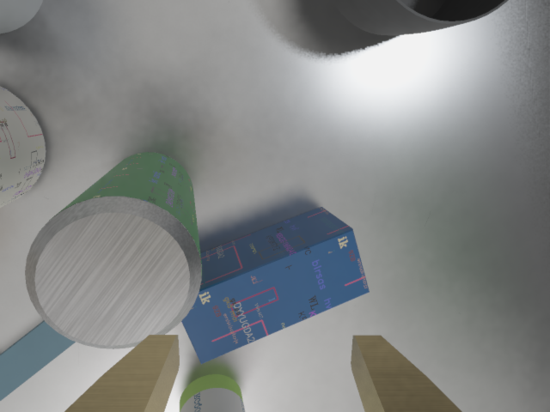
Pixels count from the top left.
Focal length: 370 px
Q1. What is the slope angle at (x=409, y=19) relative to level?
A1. 89°

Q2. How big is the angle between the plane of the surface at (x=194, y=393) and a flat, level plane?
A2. 89°

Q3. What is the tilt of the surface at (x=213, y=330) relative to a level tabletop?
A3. 0°

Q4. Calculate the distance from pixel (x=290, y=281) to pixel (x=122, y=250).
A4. 12.4 cm

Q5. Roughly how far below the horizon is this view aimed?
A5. 70°

